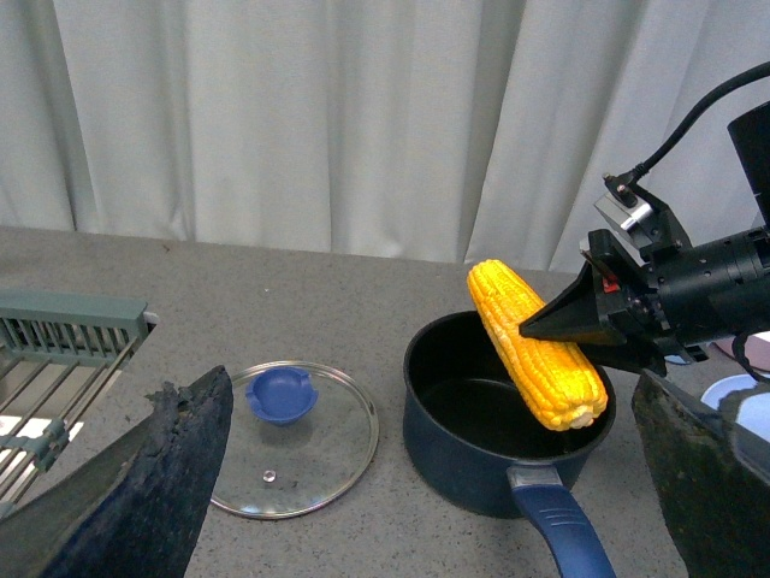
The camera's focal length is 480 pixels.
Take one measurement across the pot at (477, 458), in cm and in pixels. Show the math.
True size ≈ 15.1 cm
Edges: (406, 444), (598, 444)
Size in pixels = 598 − 406 = 192 px
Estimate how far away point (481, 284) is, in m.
0.382
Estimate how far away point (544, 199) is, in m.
0.661
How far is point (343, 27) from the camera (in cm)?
55.8
